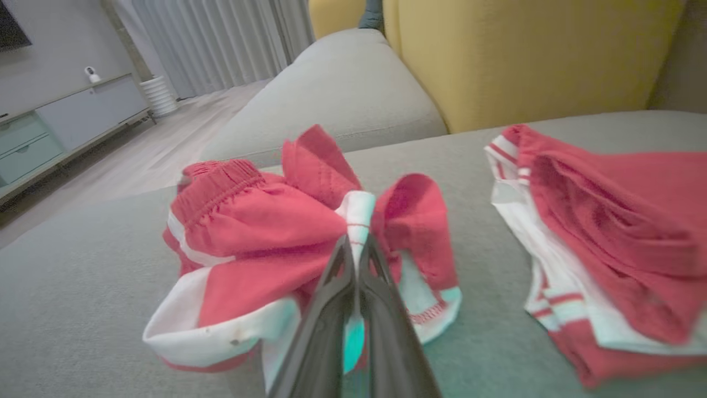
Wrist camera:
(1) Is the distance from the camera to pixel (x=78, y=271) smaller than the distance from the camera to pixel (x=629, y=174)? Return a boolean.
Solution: false
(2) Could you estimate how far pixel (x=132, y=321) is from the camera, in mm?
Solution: I'd estimate 197 mm.
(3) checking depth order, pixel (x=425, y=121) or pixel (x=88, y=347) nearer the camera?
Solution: Pixel (x=88, y=347).
